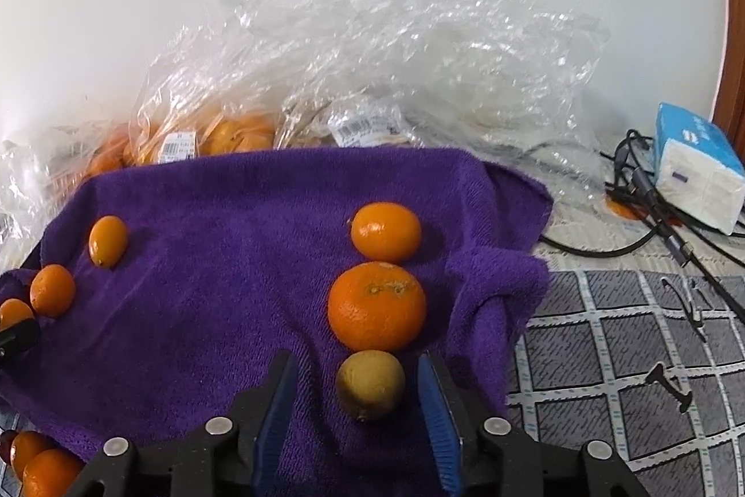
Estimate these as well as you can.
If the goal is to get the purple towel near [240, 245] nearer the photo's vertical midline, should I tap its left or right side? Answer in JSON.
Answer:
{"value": "left"}
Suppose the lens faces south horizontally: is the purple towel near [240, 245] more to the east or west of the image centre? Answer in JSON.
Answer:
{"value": "east"}
